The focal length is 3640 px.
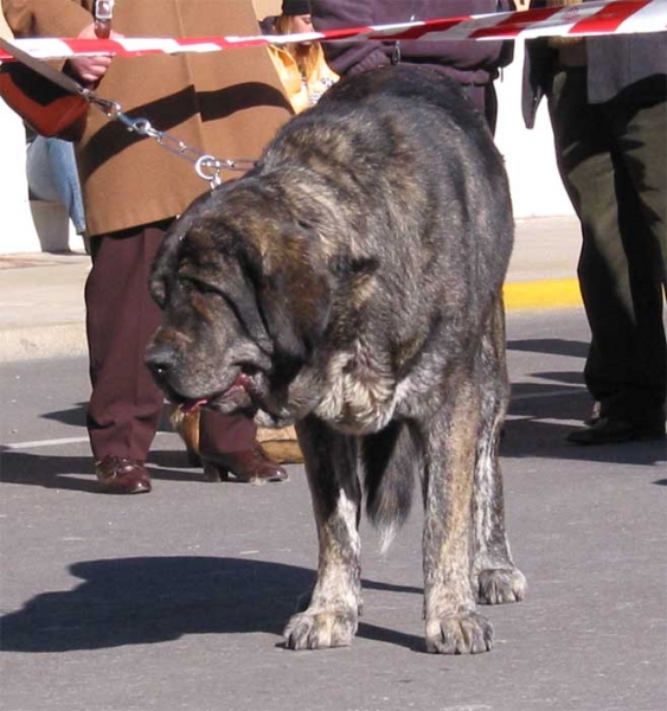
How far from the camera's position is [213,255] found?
8031 millimetres

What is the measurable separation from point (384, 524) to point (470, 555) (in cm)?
25

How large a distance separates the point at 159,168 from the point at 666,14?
1.91m

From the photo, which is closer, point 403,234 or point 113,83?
point 403,234

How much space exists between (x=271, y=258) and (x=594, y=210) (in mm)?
6016

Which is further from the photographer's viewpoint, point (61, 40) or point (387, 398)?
point (61, 40)

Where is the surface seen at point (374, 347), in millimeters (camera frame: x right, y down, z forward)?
(95, -18, 8380)

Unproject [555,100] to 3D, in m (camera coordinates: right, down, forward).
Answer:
(0.85, -0.98, 13.95)

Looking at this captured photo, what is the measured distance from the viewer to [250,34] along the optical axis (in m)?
13.1

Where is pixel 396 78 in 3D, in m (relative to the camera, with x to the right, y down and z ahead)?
(0.17, -0.73, 9.63)

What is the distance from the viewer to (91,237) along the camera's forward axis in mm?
13050

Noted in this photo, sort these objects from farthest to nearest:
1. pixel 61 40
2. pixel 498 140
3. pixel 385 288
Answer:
pixel 498 140, pixel 61 40, pixel 385 288

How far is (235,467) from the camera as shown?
1301 cm

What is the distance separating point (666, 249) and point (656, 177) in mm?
278

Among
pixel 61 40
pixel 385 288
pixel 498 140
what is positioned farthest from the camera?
pixel 498 140

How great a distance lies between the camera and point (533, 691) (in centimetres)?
815

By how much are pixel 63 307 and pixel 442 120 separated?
1264cm

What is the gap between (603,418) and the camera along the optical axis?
1398cm

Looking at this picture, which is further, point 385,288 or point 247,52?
point 247,52

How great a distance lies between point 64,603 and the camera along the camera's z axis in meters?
10.0

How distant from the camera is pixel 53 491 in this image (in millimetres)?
13065

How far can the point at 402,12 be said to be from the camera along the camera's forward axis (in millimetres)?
13363

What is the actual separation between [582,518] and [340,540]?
2570mm
